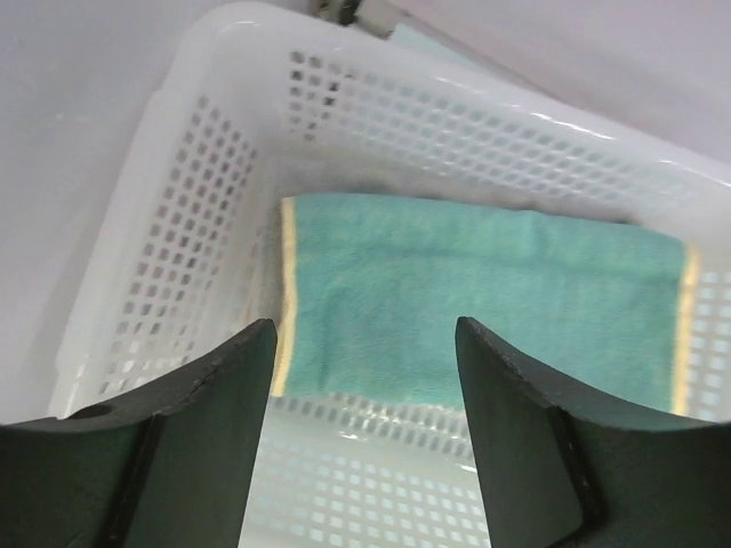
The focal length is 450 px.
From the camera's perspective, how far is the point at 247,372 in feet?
0.38

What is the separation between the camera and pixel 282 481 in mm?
274

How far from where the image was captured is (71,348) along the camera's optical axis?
0.21 meters

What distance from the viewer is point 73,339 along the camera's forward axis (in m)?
0.21

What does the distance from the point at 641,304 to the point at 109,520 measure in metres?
0.33

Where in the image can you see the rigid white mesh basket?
(457,126)

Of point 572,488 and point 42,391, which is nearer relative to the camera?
point 572,488

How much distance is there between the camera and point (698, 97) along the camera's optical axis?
32.1 centimetres

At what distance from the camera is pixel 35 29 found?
26.1cm

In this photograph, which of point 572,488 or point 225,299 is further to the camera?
point 225,299

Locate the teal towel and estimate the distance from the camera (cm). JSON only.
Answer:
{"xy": [479, 303], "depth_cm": 29.0}

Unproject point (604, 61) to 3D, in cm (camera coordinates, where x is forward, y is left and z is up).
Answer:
(32.2, -16.4, 13.5)

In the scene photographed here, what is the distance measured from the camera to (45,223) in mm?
255

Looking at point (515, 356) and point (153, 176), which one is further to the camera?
point (153, 176)

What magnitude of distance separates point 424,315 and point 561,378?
0.19 m

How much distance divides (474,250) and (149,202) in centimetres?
19.0

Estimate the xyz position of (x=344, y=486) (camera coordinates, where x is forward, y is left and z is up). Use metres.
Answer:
(0.282, 0.016, -0.144)

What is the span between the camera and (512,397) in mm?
95

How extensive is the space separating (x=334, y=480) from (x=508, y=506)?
0.21 meters
